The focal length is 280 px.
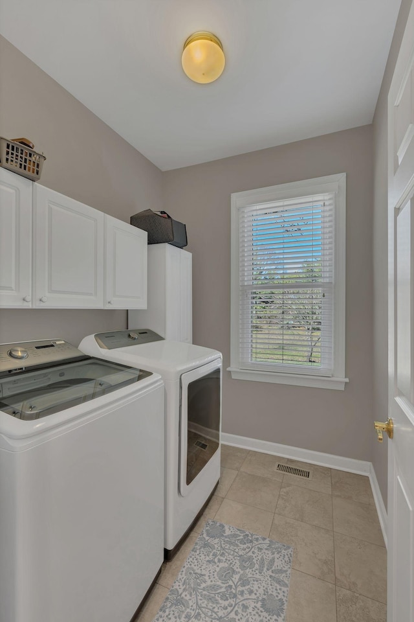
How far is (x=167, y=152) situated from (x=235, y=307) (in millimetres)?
1581

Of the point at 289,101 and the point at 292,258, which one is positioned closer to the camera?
the point at 289,101

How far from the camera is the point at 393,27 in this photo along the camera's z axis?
1469 millimetres

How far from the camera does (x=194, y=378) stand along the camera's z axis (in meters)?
1.63

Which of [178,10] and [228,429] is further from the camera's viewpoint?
[228,429]

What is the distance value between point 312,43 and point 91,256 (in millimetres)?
1725

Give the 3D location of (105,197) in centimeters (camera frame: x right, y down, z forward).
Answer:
(-79, -88, 220)

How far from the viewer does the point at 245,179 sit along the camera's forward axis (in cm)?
264

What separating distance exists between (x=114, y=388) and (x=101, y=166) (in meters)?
1.80

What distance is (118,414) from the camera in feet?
3.55

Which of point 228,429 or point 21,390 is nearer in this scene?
point 21,390

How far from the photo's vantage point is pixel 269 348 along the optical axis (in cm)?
256

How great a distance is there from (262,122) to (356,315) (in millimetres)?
1681

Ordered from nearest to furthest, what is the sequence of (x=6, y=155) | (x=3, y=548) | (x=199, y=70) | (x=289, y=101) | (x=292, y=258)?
(x=3, y=548) < (x=6, y=155) < (x=199, y=70) < (x=289, y=101) < (x=292, y=258)

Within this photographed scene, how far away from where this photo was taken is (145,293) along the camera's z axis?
2229 mm

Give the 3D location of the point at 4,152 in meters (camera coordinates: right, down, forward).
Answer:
(-0.87, -0.68, 1.21)

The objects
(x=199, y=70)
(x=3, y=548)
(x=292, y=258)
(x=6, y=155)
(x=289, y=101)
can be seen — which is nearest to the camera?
(x=3, y=548)

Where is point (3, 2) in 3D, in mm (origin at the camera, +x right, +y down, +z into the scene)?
(-977, -1477, 1359)

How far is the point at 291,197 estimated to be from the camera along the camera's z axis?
2438 mm

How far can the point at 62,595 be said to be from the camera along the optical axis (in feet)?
2.80

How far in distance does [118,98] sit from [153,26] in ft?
2.00

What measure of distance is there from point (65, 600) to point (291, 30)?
2.59m

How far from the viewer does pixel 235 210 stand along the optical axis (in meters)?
2.66
